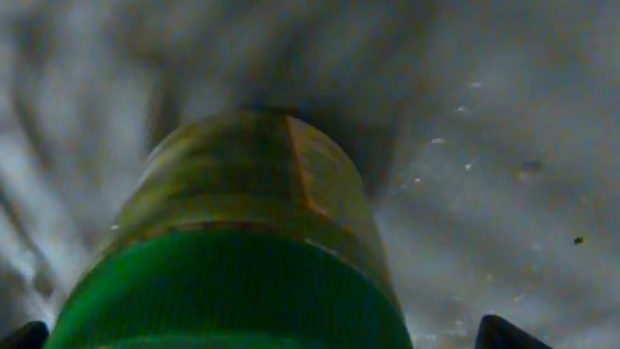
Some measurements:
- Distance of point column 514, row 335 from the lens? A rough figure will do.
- approx. 90 mm
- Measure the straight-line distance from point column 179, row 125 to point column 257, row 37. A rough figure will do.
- approx. 33 mm
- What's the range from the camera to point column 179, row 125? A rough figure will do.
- approx. 136 mm
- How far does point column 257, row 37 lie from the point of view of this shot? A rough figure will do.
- approx. 126 mm
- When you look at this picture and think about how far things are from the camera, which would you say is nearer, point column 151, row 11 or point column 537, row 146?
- point column 151, row 11
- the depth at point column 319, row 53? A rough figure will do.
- approx. 129 mm
